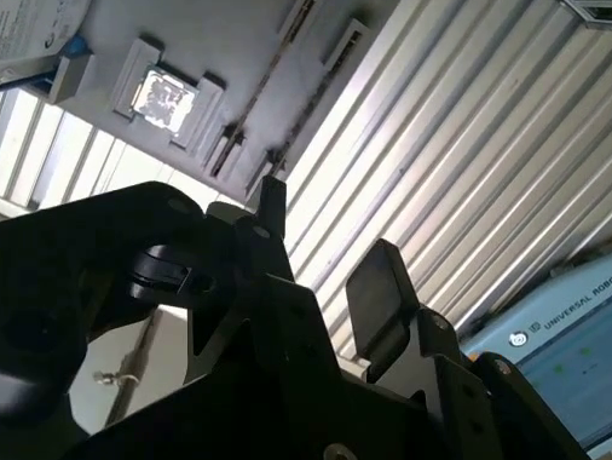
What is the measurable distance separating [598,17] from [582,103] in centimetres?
6.6

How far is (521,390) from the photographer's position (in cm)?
10.7

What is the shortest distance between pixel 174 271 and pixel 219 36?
259 millimetres

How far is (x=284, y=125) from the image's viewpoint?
0.35 meters

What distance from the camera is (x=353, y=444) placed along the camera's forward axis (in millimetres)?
68

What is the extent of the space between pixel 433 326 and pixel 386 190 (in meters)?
0.28

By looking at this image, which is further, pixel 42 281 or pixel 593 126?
pixel 593 126

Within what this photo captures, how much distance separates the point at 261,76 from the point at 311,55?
0.04 meters

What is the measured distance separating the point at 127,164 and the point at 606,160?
382 mm

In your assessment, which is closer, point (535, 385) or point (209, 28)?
point (209, 28)

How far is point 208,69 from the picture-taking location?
13.11 inches

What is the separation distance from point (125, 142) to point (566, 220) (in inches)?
14.38

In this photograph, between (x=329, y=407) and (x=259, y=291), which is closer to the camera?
(x=329, y=407)

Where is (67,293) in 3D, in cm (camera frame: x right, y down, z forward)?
(-3.8, 1.0, 7.5)

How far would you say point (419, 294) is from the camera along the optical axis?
0.43 metres

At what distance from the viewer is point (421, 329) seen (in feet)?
0.37

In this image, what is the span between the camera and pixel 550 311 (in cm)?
41.2

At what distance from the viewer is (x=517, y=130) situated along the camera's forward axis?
37.1 centimetres

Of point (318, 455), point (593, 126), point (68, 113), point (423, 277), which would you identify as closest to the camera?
point (318, 455)

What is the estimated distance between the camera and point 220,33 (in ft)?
1.06

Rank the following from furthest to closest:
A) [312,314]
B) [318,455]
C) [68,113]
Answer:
[68,113]
[312,314]
[318,455]

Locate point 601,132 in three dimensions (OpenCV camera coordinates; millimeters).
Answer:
(233, -77, 376)

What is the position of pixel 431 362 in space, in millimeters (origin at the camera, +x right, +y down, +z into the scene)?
(26, 27, 98)
